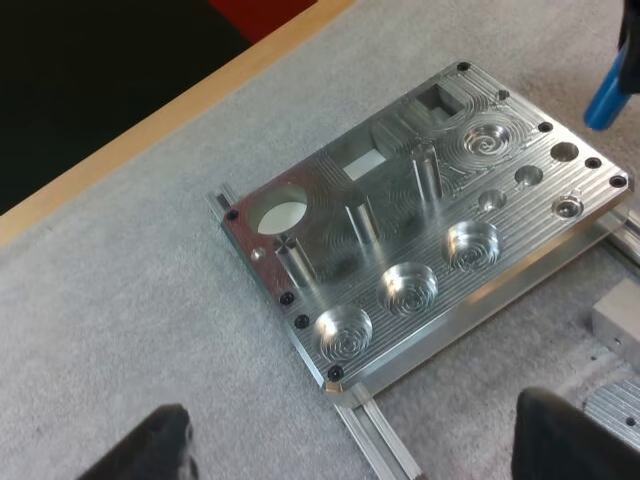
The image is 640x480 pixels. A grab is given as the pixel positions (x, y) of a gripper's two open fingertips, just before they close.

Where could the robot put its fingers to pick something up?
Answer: [[340, 236], [391, 216]]

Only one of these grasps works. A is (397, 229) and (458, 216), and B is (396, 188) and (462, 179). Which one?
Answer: B

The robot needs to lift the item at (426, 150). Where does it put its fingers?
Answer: [[399, 183], [457, 172]]

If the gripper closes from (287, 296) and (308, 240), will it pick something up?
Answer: Yes

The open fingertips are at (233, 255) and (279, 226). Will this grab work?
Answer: No

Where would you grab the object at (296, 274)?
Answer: [[274, 283], [323, 253]]

